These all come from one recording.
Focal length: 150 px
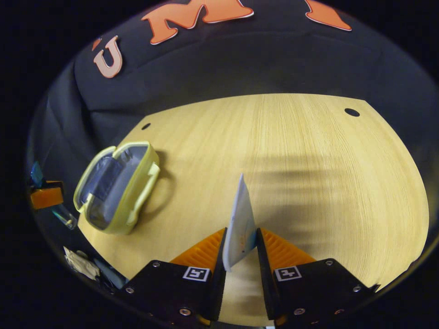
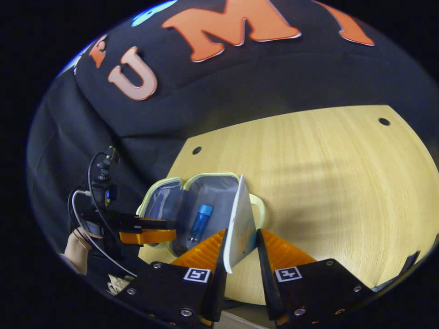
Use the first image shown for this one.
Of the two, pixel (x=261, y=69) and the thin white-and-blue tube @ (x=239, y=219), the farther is pixel (x=261, y=69).
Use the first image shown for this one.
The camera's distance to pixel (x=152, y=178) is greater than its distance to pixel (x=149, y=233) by 5 centimetres.
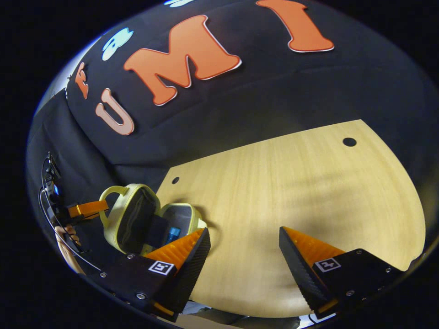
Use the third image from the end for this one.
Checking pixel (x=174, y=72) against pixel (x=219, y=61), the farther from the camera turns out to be pixel (x=174, y=72).
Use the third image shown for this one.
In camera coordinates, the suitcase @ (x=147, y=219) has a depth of 48 centimetres.
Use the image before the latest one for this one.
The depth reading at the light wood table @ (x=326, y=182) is 31 centimetres.
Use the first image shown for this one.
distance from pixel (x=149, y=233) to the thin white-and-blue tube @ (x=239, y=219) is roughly 26 centimetres
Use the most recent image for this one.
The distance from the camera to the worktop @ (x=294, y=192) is 40 centimetres.
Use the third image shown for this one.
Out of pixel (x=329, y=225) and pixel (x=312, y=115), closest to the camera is pixel (x=329, y=225).
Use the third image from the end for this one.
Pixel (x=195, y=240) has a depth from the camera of 23 centimetres.
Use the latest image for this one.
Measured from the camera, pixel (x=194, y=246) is 11 centimetres away.
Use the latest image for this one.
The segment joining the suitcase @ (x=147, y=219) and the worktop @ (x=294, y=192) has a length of 53 centimetres.
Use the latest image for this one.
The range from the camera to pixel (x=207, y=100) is 47 centimetres.
